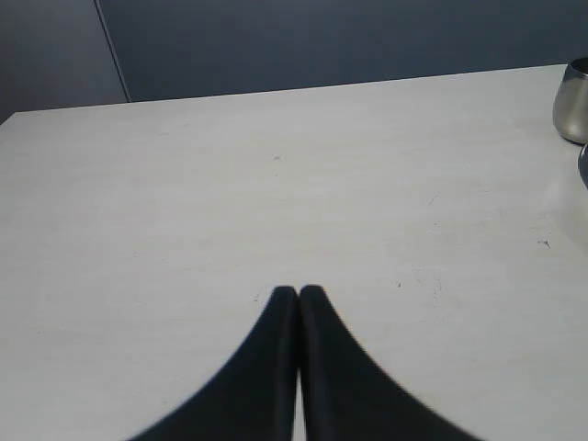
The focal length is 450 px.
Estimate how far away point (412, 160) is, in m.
0.510
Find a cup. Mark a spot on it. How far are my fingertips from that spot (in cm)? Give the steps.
Where the fingertips would meet: at (298, 320), depth ≈ 12.0 cm
Cup: at (571, 101), depth ≈ 49.2 cm
Ahead = object depth − fingertip depth = 49.2 − 12.0 = 37.2 cm
Right of the fingertips ≈ 29.9 cm
Down from the fingertips ≈ -13.8 cm
Straight-line distance = √(ahead² + right² + down²) = √(37.2² + 29.9² + (-13.8)²) = 49.7 cm
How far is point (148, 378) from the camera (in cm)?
30.6
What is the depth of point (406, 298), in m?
0.346
